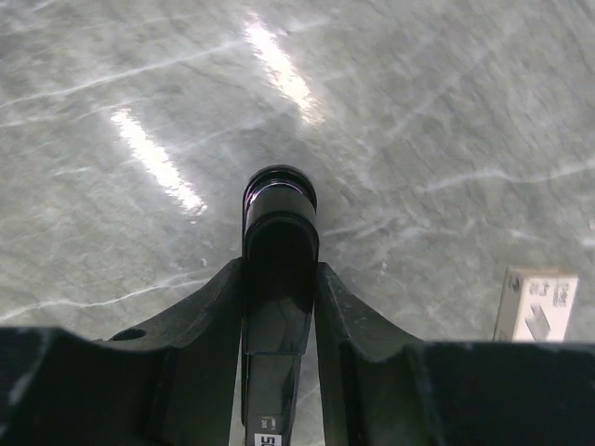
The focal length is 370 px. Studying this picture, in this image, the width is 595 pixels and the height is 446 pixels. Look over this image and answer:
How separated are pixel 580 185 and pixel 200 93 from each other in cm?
20.5

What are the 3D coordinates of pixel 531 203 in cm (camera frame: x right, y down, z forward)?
(12.8, -1.2, 19.7)

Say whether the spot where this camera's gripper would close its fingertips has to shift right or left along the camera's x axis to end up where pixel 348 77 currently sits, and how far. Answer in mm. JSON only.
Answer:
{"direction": "right", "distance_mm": 31}

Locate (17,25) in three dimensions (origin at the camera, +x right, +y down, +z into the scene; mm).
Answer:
(-121, -87, 157)

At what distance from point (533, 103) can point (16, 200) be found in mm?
262

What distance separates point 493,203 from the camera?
0.195 metres

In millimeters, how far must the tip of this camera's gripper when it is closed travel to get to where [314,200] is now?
47

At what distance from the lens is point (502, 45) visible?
0.174 meters

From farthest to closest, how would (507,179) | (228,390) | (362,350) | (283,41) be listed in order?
(507,179) → (283,41) → (228,390) → (362,350)

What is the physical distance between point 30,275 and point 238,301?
0.422ft

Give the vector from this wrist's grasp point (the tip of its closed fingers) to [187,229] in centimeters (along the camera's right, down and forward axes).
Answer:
(-5.0, -1.6, 3.7)

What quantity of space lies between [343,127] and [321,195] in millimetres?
35

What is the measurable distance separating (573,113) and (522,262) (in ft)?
0.270

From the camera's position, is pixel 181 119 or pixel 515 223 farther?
pixel 515 223

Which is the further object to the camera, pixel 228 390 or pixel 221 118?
pixel 221 118

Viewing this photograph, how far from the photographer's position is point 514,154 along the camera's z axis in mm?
188

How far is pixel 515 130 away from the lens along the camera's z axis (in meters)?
0.185

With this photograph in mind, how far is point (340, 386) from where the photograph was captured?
0.074m

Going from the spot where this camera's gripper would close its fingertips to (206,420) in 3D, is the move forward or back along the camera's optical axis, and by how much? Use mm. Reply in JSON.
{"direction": "back", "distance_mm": 61}

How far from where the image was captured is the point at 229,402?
11.8cm

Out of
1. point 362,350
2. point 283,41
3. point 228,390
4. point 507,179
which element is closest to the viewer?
point 362,350

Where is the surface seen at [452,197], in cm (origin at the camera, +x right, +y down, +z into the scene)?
(8.3, -1.5, 19.2)

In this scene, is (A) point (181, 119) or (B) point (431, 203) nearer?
(A) point (181, 119)

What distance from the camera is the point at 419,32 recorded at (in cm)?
16.9

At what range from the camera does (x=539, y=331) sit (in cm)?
20.0

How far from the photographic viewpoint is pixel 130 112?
0.169 metres

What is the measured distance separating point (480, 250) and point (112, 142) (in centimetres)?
19.9
